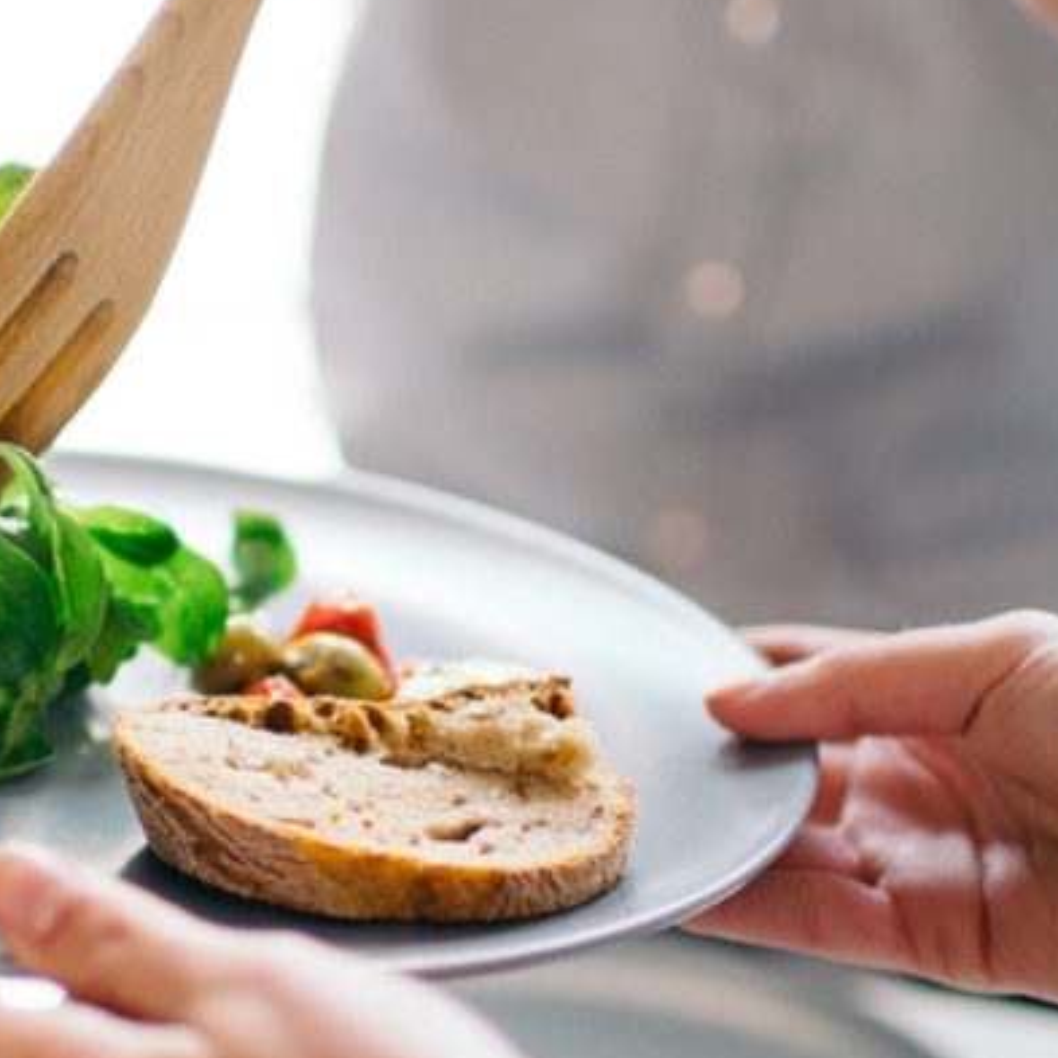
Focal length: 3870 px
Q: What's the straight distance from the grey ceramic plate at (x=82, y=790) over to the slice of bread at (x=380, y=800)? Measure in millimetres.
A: About 61 mm.
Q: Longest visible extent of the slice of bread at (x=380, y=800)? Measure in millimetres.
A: About 102 mm.
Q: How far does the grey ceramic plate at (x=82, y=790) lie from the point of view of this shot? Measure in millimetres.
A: About 792 mm.
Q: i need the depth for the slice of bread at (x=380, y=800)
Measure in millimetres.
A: About 790 mm.
